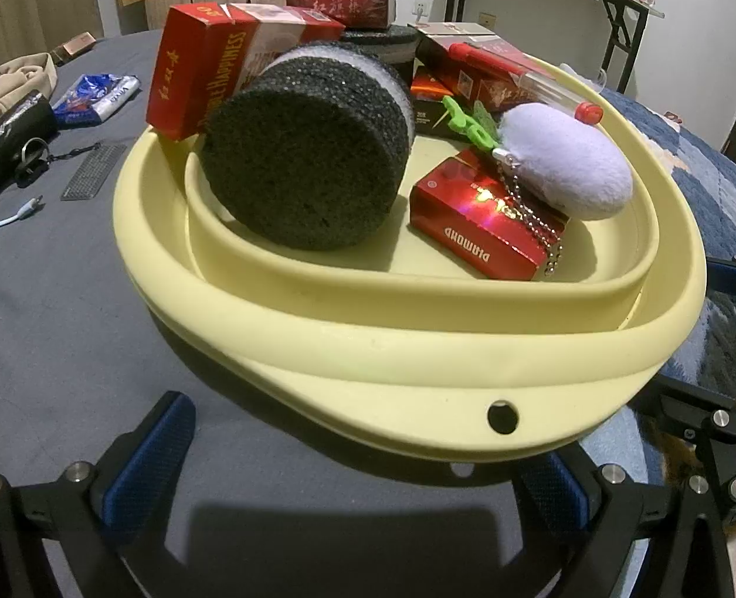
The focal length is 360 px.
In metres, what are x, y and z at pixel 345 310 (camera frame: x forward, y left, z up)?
(0.097, 0.006, -0.003)

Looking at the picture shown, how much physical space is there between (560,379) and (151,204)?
13.4 centimetres

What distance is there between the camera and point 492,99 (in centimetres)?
14.7

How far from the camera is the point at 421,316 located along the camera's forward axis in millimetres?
96

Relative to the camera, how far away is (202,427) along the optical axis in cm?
9.4

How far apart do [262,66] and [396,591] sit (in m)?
0.185

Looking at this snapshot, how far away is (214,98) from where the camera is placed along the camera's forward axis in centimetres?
11.2

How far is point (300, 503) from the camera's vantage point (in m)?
0.085

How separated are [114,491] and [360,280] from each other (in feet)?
0.259

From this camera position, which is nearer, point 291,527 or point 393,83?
point 291,527

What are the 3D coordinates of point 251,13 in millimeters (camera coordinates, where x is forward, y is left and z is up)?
(99, 42, 109)

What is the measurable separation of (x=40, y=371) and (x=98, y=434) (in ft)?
0.135

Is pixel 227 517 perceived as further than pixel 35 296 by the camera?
No

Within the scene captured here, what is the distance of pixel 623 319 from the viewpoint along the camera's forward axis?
0.342ft

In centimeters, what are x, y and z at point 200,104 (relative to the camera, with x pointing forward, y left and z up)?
(10.9, 6.1, 7.3)

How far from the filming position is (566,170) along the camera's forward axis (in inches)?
3.96

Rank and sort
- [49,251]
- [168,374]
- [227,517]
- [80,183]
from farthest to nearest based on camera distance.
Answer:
[80,183], [49,251], [168,374], [227,517]

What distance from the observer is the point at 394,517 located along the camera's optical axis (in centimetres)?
8.5

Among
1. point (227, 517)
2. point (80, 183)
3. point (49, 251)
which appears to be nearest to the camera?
point (227, 517)

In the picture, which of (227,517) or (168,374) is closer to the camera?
(227,517)

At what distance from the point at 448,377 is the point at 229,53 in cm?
12.7

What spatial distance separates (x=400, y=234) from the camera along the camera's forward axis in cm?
14.1

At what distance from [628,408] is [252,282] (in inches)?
5.31
